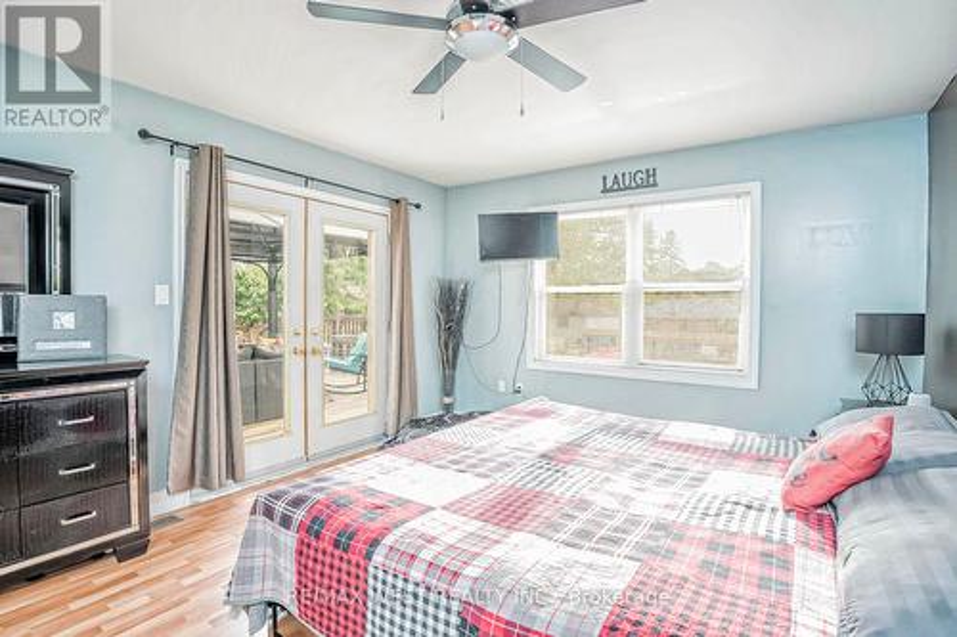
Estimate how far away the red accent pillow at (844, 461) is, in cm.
154.2
